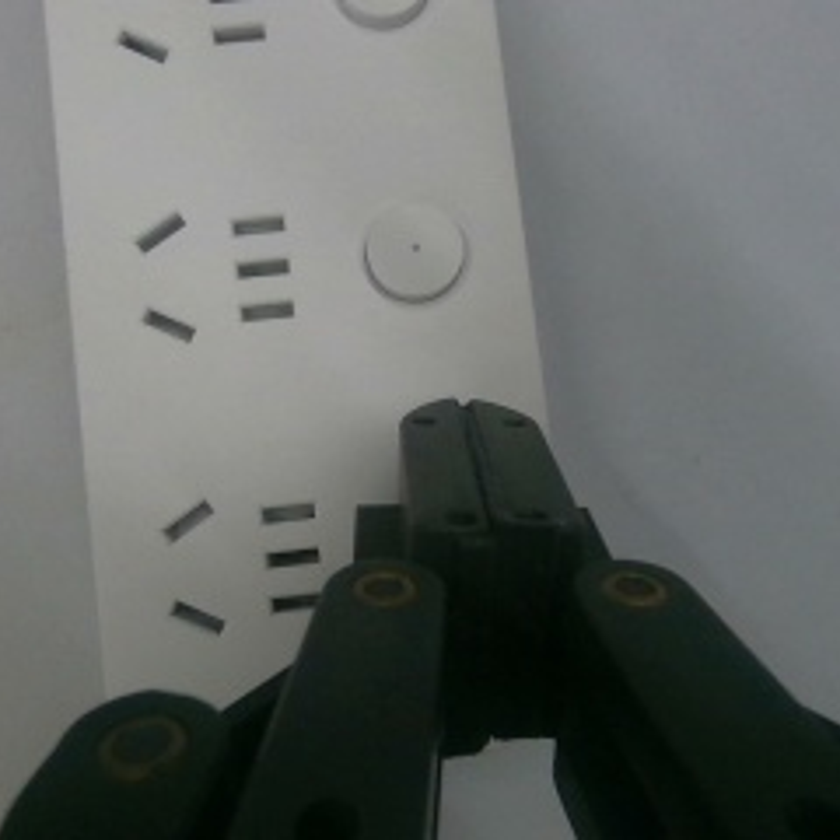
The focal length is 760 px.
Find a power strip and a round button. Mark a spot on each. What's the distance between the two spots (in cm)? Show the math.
Power strip: at (302, 295), depth ≈ 10.9 cm
Round button: at (418, 239), depth ≈ 10.8 cm
Gap across the image ≈ 1.8 cm
Depth gap = 10.9 - 10.8 = 0.1 cm
Distance = sqrt(gap across the image^2 + depth gap^2) = sqrt(1.8^2 + 0.1^2) = 1.8 cm
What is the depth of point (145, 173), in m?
0.109
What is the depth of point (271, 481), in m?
0.108
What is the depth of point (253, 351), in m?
0.109
